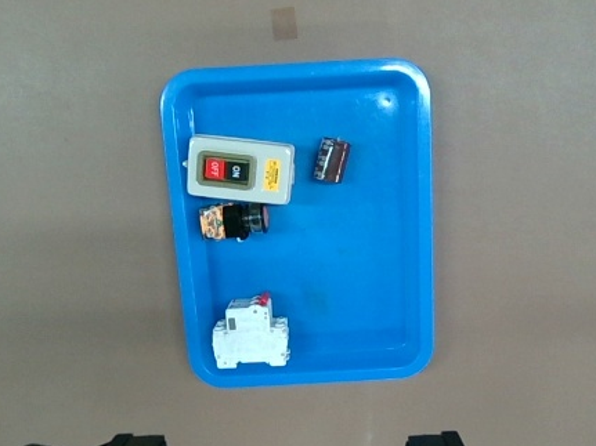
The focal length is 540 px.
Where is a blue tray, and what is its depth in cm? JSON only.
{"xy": [342, 261], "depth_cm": 58.4}
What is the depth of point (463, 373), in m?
0.615
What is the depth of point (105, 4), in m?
0.522
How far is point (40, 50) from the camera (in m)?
0.531
